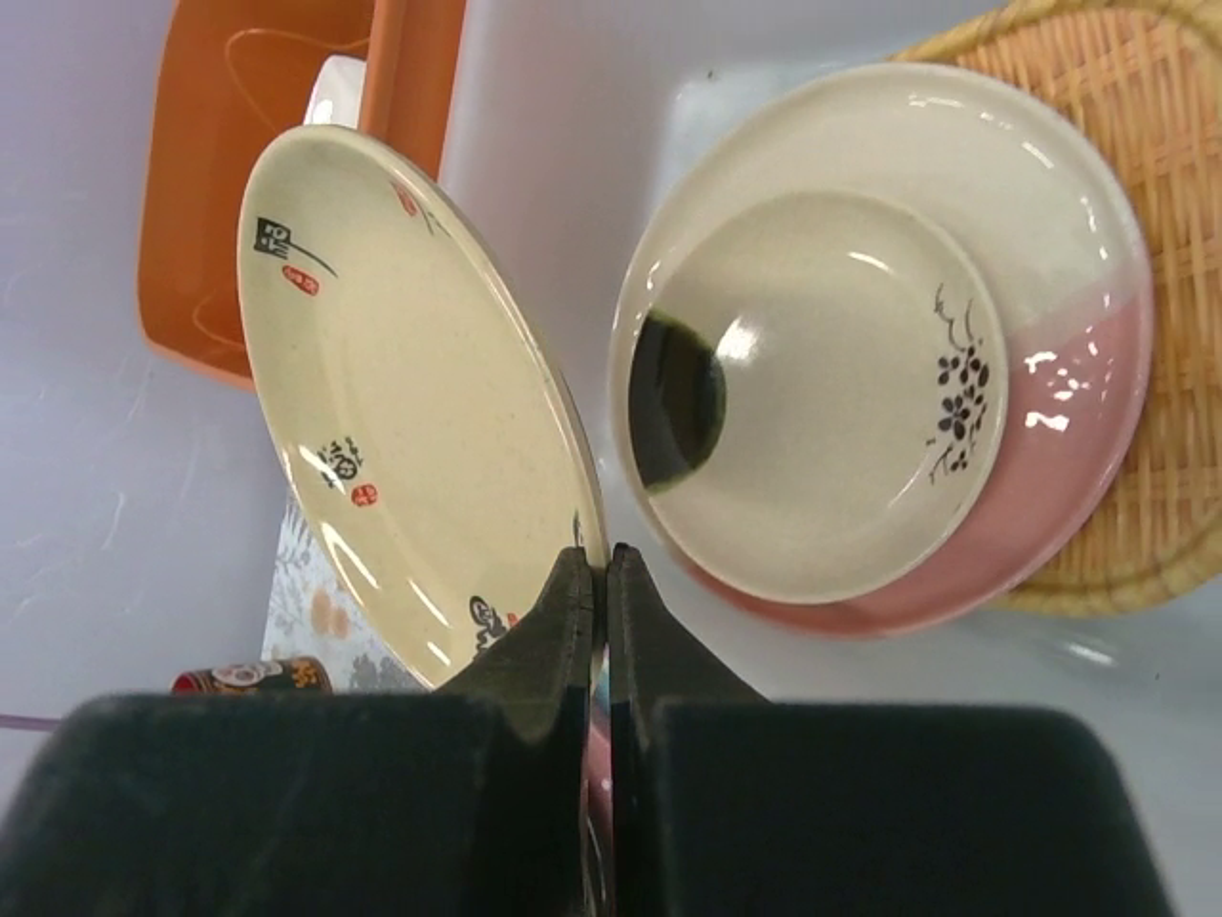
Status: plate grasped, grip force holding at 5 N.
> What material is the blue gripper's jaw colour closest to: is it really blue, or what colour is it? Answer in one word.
Black
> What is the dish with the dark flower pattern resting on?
It is resting on a larger cream-and-pink plate.
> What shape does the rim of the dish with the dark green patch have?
Round, like a circle
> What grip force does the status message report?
5 N
> Determine the physical width of the small cream plate at (821, 402). (Unit: mm)
160
